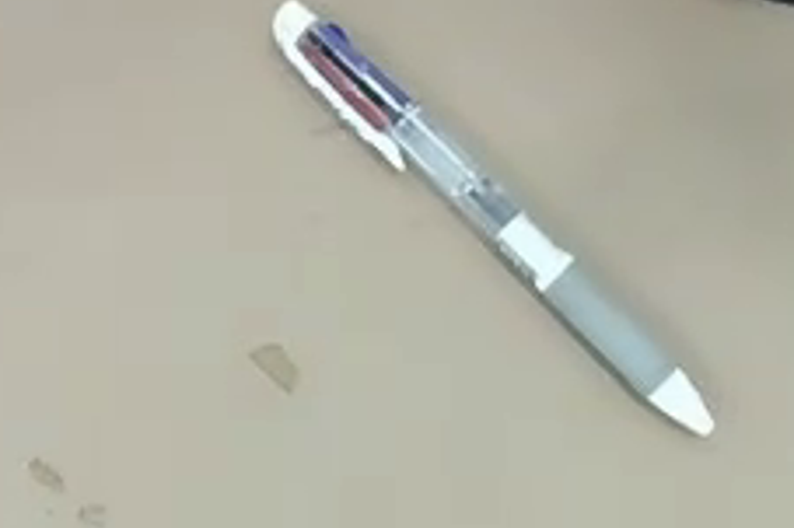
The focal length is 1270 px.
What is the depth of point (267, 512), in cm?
28.9
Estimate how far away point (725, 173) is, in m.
0.302
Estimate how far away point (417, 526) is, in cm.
28.9
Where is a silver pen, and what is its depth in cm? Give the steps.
Location: (358, 92)
Edges: (279, 10), (705, 435)
Apparent size = sqrt((705 - 279)**2 + (435 - 10)**2) = 602 px
Physical size ~ 14.3 cm
Depth = focal length * physical size / apparent size = 1270 * 14.3 / 602 = 30.2 cm
